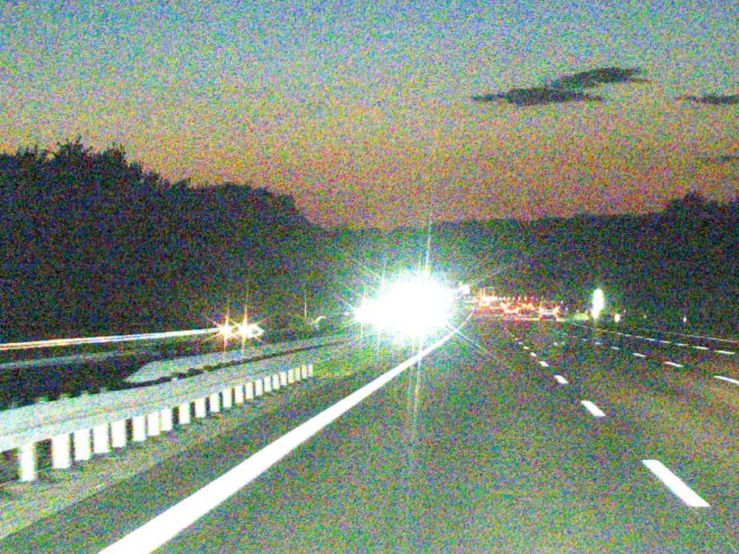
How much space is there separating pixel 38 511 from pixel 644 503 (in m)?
4.71

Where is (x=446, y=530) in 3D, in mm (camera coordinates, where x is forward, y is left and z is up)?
(18724, -534, -1750)

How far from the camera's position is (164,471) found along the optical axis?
25.1 meters

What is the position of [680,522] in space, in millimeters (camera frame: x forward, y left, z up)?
(19186, -2217, -1746)

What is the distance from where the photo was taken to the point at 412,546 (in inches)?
681

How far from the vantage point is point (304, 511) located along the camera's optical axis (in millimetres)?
20345

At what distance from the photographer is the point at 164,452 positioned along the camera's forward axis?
92.9 ft

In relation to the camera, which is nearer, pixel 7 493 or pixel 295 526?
pixel 295 526

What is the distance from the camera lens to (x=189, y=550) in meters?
17.1

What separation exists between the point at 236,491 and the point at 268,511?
69.8 inches

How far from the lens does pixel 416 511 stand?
20206 mm

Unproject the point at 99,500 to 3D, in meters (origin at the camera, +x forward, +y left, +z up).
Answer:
(21.52, 2.13, -1.76)

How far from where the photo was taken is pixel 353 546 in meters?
17.2

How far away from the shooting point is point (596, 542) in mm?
17833

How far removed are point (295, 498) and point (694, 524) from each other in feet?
12.7

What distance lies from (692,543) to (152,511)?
4717 mm

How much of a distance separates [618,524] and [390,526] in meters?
1.60

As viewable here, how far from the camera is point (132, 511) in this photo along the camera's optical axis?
20.3 m

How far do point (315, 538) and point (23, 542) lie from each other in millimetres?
1927
